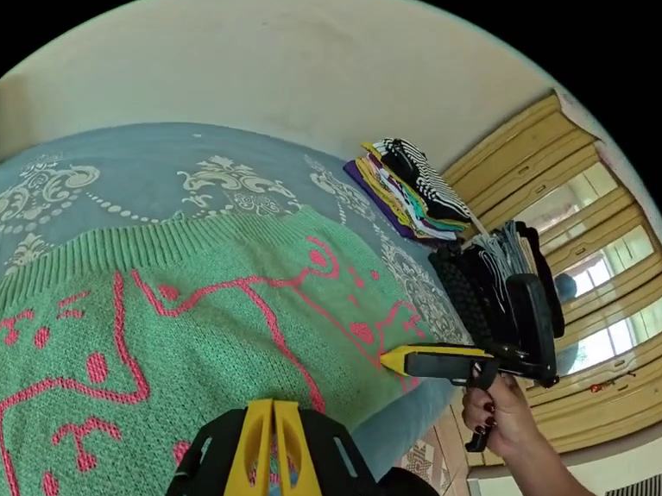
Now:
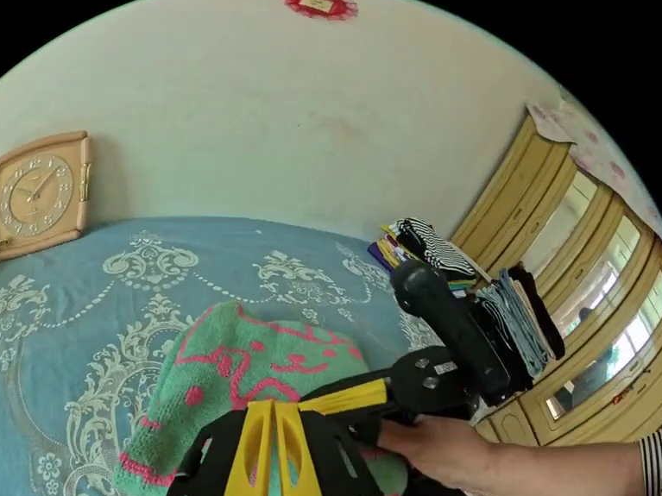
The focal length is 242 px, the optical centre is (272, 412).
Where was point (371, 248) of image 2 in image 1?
[348, 166]
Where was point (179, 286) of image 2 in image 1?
[61, 216]
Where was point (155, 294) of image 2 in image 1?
[27, 235]
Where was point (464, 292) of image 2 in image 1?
[454, 235]
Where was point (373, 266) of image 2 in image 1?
[349, 187]
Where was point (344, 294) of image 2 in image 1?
[310, 213]
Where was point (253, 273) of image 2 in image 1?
[176, 184]
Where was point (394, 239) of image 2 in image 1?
[379, 159]
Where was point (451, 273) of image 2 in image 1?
[446, 209]
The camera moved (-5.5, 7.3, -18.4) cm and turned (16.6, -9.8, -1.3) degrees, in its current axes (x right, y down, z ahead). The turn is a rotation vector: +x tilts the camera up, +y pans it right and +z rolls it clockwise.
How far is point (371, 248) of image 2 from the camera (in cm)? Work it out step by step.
In image 1: (348, 166)
Lens distortion: too large to triangulate
Depth ~ 105.5 cm
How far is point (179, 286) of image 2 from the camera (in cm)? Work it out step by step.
In image 1: (61, 216)
Lens distortion: too large to triangulate
Depth ~ 54.3 cm
